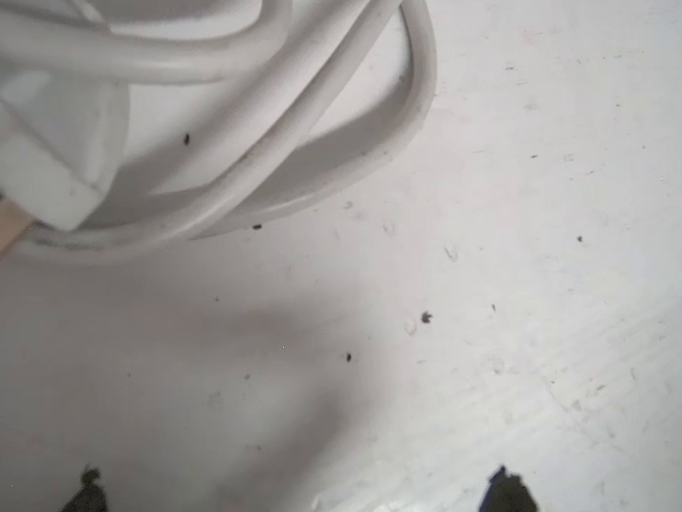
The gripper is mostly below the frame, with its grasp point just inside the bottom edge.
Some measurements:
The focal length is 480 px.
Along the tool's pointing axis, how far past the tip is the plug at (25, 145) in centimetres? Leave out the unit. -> 1.0
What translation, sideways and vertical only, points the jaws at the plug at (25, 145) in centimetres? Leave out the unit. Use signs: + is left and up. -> [4.0, 6.6]
